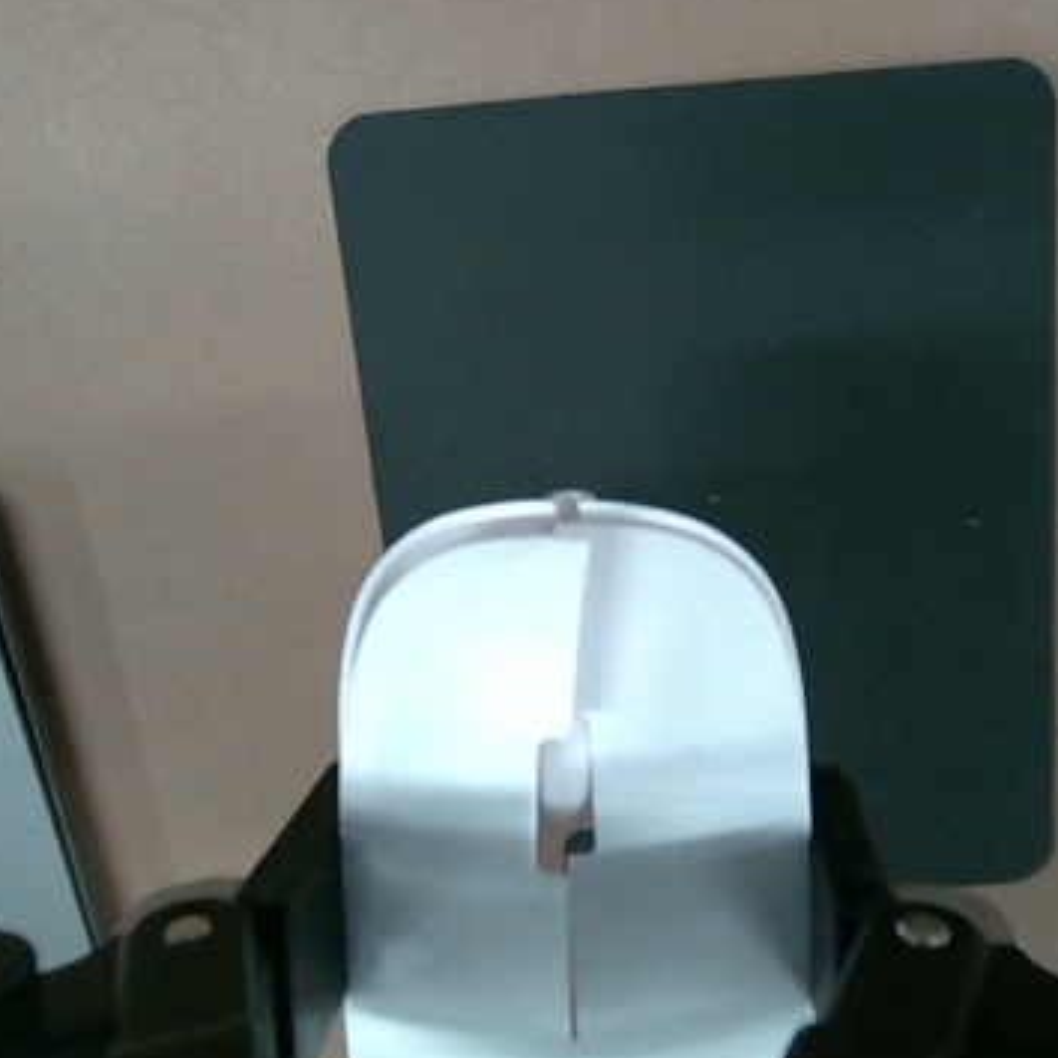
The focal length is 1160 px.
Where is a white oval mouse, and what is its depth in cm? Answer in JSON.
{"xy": [578, 721], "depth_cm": 13.0}
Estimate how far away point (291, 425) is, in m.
0.280
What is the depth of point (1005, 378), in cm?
27.3
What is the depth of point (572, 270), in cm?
26.8
